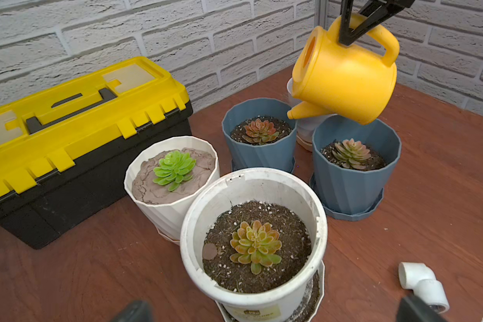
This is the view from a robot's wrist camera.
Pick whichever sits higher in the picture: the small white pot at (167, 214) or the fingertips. The small white pot at (167, 214)
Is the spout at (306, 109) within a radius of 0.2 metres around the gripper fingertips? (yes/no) No
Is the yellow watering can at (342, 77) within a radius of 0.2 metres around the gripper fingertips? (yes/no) No
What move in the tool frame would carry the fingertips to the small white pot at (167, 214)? Left 0.152 metres, then down 0.142 metres, then forward 0.230 metres
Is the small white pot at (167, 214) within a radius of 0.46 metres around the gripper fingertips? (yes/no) Yes
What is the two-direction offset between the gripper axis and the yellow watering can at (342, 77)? Right 0.081 metres, then up 0.026 metres
